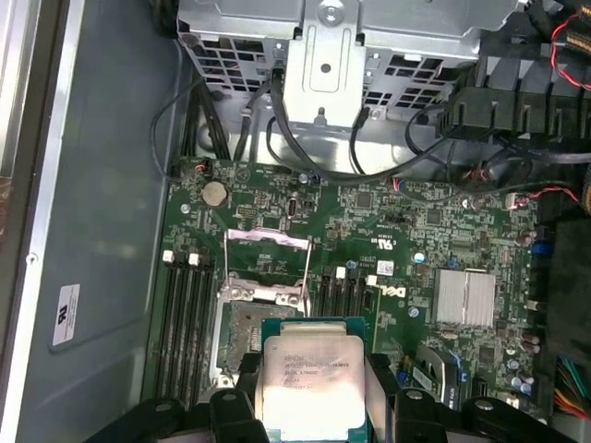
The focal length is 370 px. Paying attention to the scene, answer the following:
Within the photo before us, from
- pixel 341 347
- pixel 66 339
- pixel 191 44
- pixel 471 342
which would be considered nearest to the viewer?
pixel 341 347

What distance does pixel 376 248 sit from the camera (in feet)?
0.981

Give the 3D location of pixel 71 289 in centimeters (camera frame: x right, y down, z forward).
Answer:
(-11.8, 3.4, 19.3)

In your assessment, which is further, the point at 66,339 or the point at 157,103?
the point at 157,103

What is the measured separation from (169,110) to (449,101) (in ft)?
0.690

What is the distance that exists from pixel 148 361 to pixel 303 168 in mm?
202

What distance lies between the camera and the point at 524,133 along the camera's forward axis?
23.1 cm

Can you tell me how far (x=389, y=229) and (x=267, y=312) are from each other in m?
0.119

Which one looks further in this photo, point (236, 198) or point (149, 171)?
point (236, 198)

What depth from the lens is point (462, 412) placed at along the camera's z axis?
0.108 metres

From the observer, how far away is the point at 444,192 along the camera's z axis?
30.1 cm

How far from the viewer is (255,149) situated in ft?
1.055

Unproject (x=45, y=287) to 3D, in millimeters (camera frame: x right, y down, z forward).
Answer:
(-118, 30, 173)

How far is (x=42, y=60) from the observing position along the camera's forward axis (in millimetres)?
159

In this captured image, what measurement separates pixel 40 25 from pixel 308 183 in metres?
0.198

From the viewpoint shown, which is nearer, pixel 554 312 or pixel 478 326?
pixel 554 312

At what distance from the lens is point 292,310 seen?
0.292 m

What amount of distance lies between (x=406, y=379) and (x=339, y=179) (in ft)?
0.529

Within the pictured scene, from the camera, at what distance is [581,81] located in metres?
0.224

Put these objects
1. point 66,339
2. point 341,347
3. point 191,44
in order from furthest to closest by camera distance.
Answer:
point 191,44 → point 66,339 → point 341,347

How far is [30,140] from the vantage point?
0.513 ft

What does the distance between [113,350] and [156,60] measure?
20.5 cm

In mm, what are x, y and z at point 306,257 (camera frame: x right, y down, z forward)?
(10, 26, 299)
